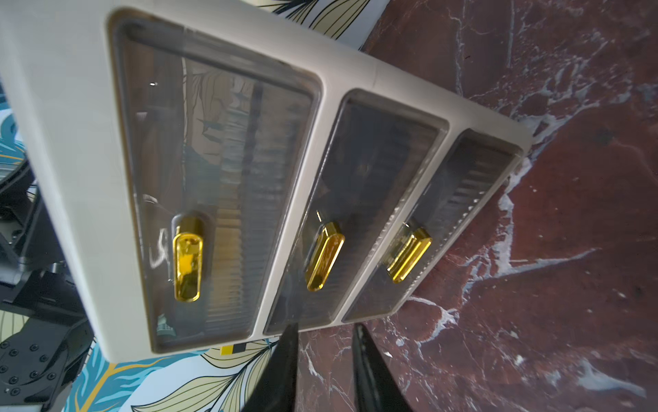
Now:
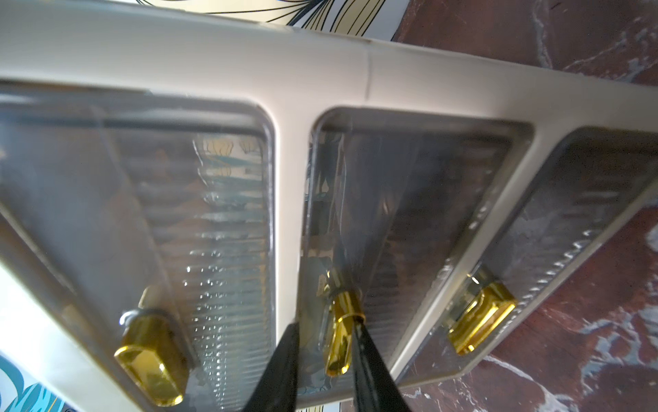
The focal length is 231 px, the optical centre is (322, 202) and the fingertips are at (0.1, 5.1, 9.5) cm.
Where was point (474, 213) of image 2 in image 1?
[416, 174]
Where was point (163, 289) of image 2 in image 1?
[216, 195]
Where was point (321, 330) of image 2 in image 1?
[307, 256]
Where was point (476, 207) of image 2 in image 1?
[417, 170]
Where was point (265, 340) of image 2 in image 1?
[267, 253]
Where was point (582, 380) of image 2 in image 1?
[462, 295]
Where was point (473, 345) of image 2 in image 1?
[404, 275]
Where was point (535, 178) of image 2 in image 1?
[446, 156]
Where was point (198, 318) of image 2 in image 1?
[225, 227]
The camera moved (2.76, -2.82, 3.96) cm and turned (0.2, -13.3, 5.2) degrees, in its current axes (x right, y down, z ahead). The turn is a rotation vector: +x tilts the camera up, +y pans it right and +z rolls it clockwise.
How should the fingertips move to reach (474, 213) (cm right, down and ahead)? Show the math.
Match in image 1: (416, 174)
Lens distortion: small
With the camera's turn undone = (416, 174) rotated by (-0.2, 13.3, -5.2) degrees = (483, 159)
Disparity in y = 159 − 213 = -54 px
Pixels from centre = 159 − 202 = -43 px
Depth = (focal length × move down − pixels from centre × move ahead) ÷ disparity = (231 × (-2.82) − (-43) × 3.96) ÷ (-54) = (-651.42 − (-170.28)) ÷ (-54) = -481.14 ÷ (-54) = 8.9 cm
Right of the camera = (x − centre x) × depth ÷ focal length = (474 − 322) × 8.9 ÷ 231 = 5.9 cm
Down from the camera = (y − centre y) × depth ÷ focal length = (213 − 202) × 8.9 ÷ 231 = 0.4 cm
From the fingertips = (right, down, depth) − fingertips = (5.9, 0.4, 8.9) − (0.1, 5.1, 9.5) = (5.8, -4.7, -0.6) cm
Between the fingers? no
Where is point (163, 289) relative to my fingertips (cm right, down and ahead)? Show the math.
Match in image 1: (216, 195)
Lens distortion: small
With the camera's turn undone = (216, 195) rotated by (-0.2, 13.3, -5.2) degrees = (275, 203)
Disparity in x = 275 − 163 = 112 px
Pixels from centre = 275 − 322 = -47 px
Depth = (focal length × move right − pixels from centre × move ahead) ÷ disparity = (231 × 2.76 − (-47) × 3.96) ÷ 112 = (637.56 − (-186.12)) ÷ 112 = 823.68 ÷ 112 = 7.4 cm
Right of the camera ≈ -5.1 cm
Down from the camera ≈ 2.6 cm
From the fingertips = (right, down, depth) − fingertips = (-5.1, 2.6, 7.4) − (0.1, 5.1, 9.5) = (-5.2, -2.5, -2.1) cm
Between the fingers? no
